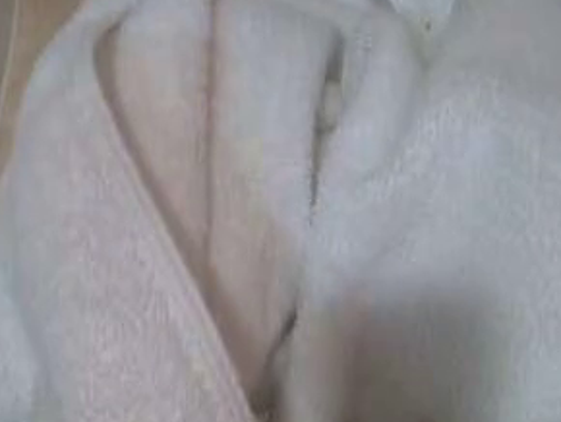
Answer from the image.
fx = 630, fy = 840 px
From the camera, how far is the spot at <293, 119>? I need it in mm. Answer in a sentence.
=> Along the camera's viewing axis, the spot at <293, 119> is 210 mm out.
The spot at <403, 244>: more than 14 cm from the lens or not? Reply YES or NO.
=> YES
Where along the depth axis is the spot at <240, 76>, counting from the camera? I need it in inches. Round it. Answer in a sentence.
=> The range from the camera to the spot at <240, 76> is 8 in.
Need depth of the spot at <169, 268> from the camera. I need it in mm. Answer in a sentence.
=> Looking through the camera, the spot at <169, 268> is about 174 mm away.
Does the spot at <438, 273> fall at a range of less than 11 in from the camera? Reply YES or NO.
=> YES
